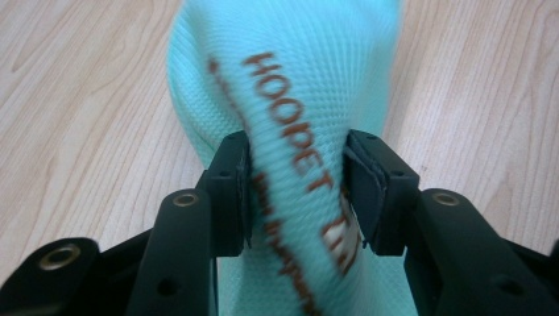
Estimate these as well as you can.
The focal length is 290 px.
line length pixel x=128, y=275 to pixel x=16, y=158 (millimeters)	164
camera range to pixel x=460, y=153 (millimeters)	144
camera range to pixel x=164, y=96 (millimeters)	170
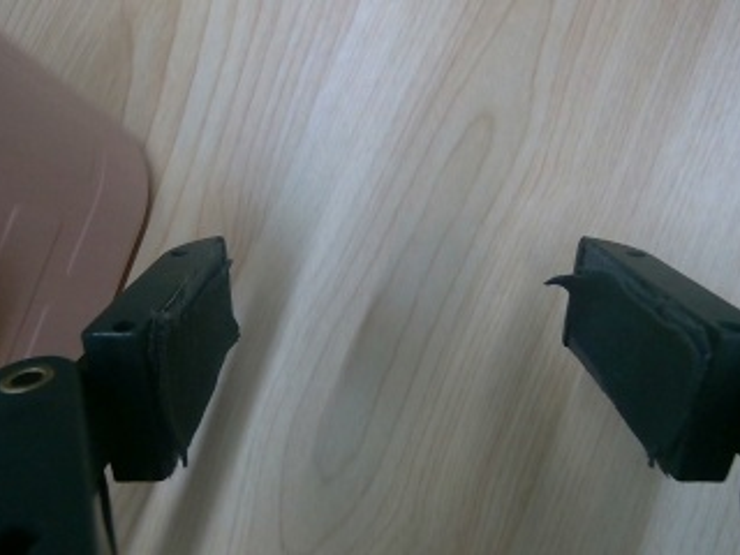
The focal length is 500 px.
line length pixel x=123, y=116 to pixel x=144, y=176 (millimeters)	28
camera range to pixel x=144, y=176 (millimeters)	151
camera range to pixel x=526, y=93 (millimeters)	133
